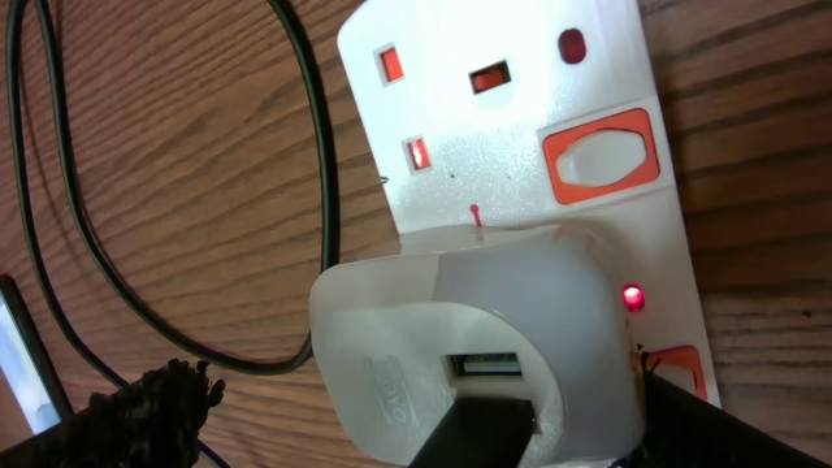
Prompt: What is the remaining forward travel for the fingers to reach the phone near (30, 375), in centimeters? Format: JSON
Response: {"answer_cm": 17.2}

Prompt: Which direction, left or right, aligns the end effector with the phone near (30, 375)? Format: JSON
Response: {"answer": "left"}

